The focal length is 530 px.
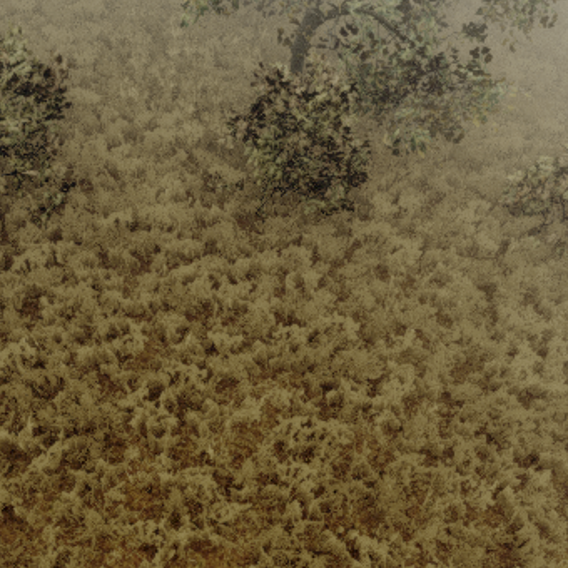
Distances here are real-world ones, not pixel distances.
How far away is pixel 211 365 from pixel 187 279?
192cm

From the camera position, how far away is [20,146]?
8433 mm

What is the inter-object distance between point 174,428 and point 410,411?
12.0 feet

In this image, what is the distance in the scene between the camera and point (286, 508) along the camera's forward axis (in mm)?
6658

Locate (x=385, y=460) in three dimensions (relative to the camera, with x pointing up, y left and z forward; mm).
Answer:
(-2607, -1472, 7614)

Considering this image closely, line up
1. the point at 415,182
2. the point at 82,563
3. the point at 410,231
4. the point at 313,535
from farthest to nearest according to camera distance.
1. the point at 415,182
2. the point at 410,231
3. the point at 313,535
4. the point at 82,563

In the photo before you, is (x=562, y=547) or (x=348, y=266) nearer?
(x=562, y=547)

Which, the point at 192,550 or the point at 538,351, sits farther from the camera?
the point at 538,351

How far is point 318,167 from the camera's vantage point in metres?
10.1

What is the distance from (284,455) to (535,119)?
12.0 metres

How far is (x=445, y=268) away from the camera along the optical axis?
10798 millimetres

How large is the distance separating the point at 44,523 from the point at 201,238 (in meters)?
5.44

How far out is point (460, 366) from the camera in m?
9.10

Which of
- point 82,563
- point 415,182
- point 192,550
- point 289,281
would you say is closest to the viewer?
point 82,563

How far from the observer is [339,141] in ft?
31.4

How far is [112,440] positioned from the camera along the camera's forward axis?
23.3 feet

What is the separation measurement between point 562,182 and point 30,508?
11.0 meters

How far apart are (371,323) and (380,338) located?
1.07ft

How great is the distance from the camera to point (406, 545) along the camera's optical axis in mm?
6693

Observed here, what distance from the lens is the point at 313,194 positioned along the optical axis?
1039 cm

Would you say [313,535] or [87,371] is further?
[87,371]

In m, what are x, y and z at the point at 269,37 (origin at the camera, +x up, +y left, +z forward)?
(6.72, 0.43, 15.75)

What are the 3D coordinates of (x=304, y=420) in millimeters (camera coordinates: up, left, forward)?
(-1929, -285, 7290)
